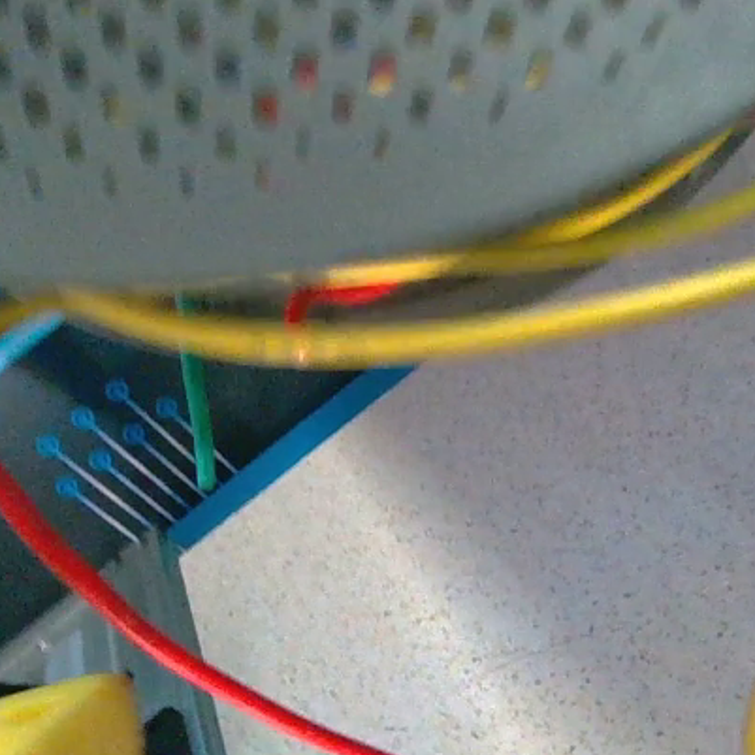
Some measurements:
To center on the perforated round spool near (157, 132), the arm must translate left.
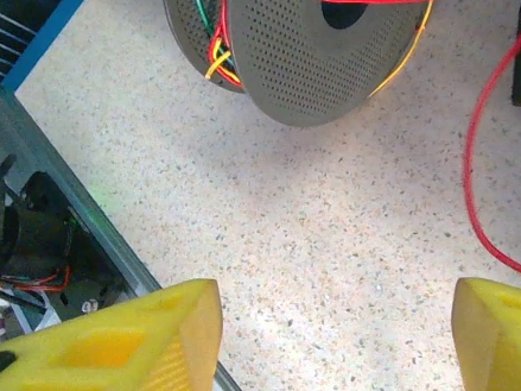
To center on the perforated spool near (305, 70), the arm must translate left.
